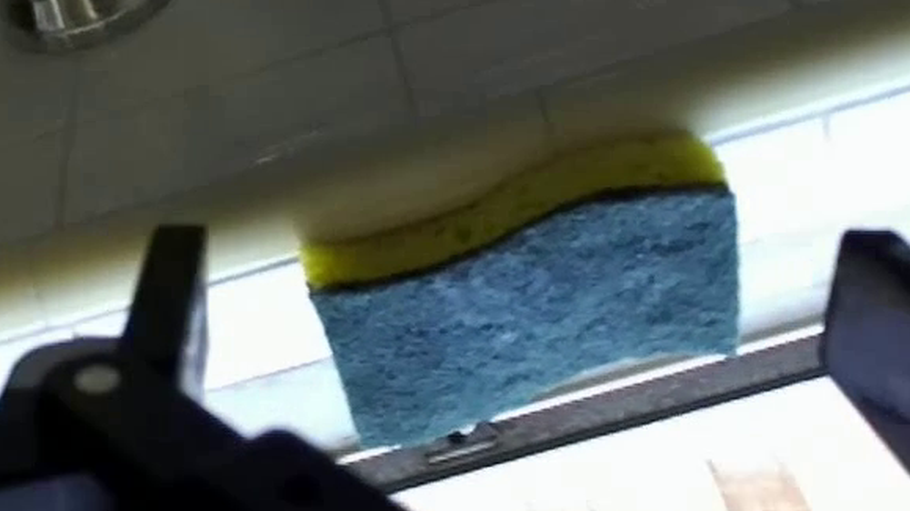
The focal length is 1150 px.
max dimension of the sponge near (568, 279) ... 11.1 cm
